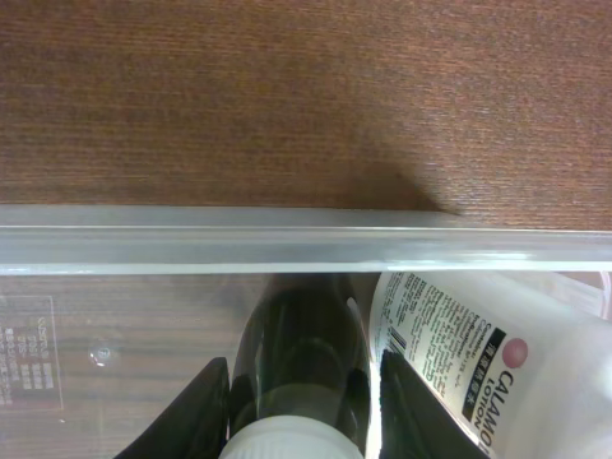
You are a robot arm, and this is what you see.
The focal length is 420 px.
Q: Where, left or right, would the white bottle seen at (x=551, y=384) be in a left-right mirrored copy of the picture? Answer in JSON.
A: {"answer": "left"}
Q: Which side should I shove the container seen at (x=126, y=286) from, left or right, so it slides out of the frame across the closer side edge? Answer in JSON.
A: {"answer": "right"}
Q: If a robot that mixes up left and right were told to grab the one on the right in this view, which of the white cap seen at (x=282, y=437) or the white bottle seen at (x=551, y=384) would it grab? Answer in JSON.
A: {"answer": "the white cap"}
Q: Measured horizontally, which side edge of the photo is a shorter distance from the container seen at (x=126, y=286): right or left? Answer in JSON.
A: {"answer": "left"}
